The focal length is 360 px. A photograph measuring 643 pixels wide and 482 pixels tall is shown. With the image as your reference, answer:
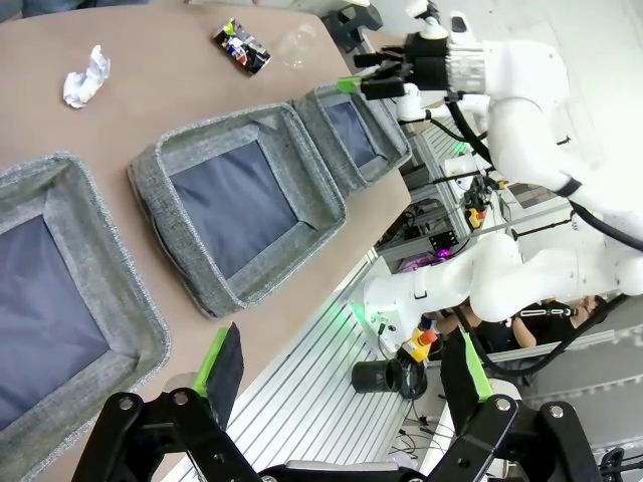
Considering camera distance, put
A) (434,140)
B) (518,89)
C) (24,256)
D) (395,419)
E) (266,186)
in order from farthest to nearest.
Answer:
(434,140), (395,419), (266,186), (518,89), (24,256)

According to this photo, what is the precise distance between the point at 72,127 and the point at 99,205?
0.161m

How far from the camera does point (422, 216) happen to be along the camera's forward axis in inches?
67.81

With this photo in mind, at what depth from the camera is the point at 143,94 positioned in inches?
17.88

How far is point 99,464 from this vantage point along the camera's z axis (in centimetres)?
6.9

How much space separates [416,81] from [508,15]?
2533 millimetres

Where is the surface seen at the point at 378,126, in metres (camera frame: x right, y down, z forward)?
(0.147, -0.285, 0.806)

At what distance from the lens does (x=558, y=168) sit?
1.382 ft

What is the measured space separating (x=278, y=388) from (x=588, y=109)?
285.2 cm

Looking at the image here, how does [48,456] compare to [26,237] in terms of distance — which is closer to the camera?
[48,456]

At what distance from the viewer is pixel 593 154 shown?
2158 mm

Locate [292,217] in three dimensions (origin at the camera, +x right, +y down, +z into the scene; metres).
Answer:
(-0.038, -0.054, 0.623)

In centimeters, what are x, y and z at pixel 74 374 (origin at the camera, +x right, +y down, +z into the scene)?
(-24.6, 12.8, 30.3)

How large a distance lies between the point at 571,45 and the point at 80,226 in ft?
10.056

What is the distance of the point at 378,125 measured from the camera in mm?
806

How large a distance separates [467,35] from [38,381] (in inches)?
26.75

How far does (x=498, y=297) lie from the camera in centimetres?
66.3

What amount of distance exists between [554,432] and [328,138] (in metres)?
0.635

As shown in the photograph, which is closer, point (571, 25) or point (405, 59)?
point (405, 59)

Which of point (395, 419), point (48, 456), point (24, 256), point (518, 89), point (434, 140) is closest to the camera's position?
point (48, 456)

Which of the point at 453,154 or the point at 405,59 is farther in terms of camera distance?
the point at 453,154

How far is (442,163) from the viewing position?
1540mm

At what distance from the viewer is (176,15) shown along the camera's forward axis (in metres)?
0.518
